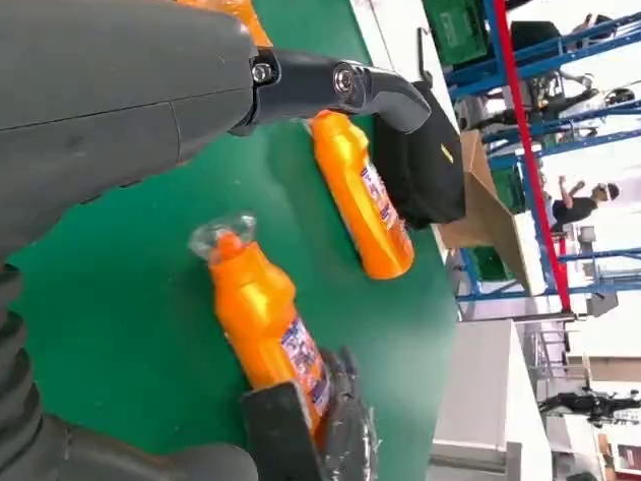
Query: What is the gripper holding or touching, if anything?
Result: It appears to be gripping an orange plastic bottle near its base.
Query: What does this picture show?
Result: A robot's gripper works over a green surface with orange bottles on it, with blue shelving and a person in the background of a bright room.
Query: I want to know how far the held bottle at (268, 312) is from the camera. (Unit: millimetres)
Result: 387
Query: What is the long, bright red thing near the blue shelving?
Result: A red metal beam
